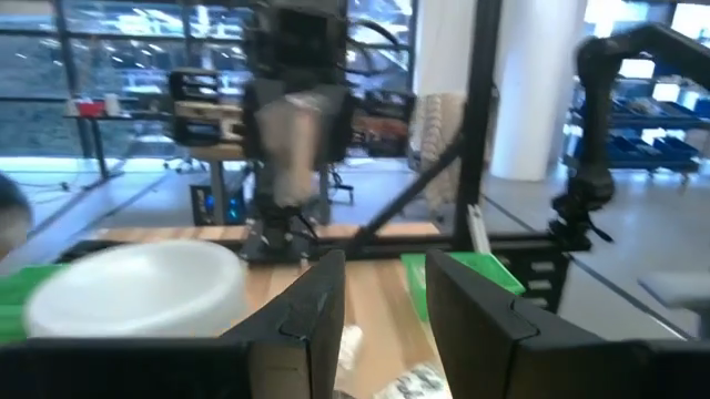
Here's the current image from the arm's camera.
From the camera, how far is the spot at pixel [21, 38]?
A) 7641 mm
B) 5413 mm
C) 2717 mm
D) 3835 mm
D
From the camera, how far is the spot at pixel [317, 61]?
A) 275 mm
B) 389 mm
A
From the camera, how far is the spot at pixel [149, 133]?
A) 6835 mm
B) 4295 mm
B
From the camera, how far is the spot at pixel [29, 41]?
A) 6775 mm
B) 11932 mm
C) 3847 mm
C
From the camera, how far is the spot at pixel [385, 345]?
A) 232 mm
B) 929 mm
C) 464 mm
C
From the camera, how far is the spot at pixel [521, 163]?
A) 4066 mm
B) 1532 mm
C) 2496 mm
A
